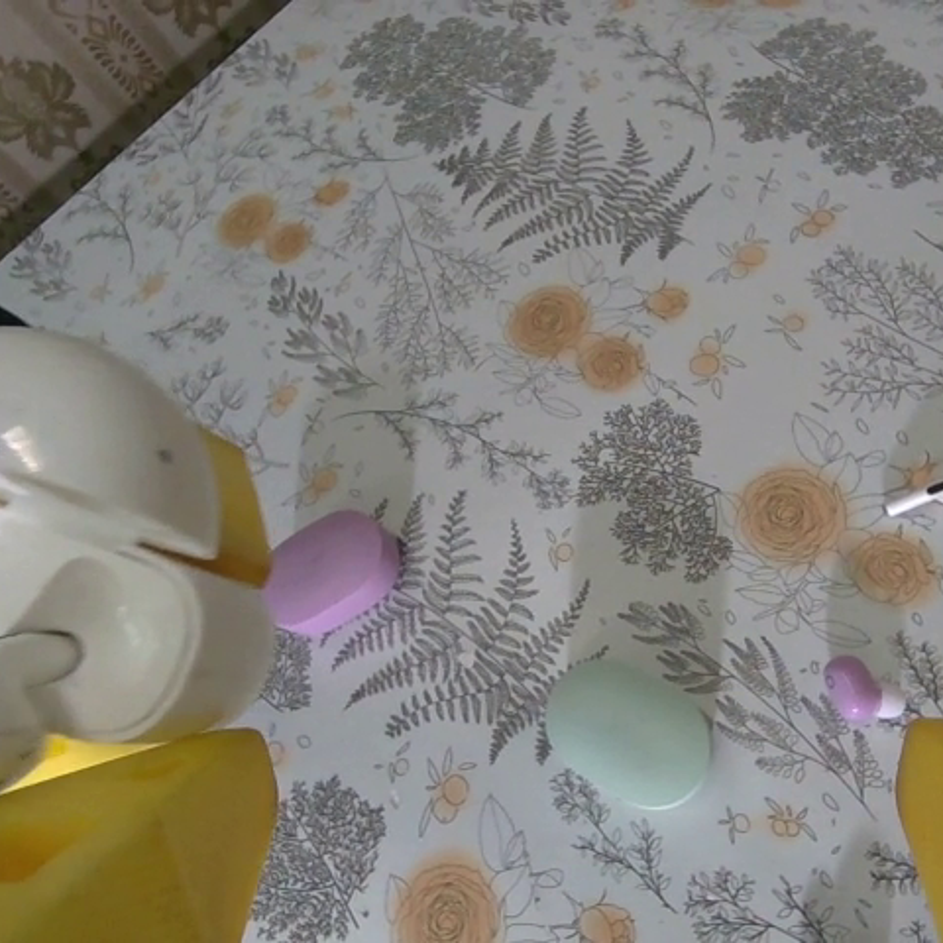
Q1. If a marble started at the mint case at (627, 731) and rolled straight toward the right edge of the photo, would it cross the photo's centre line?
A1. no

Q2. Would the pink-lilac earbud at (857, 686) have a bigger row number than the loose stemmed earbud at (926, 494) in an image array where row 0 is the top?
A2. yes

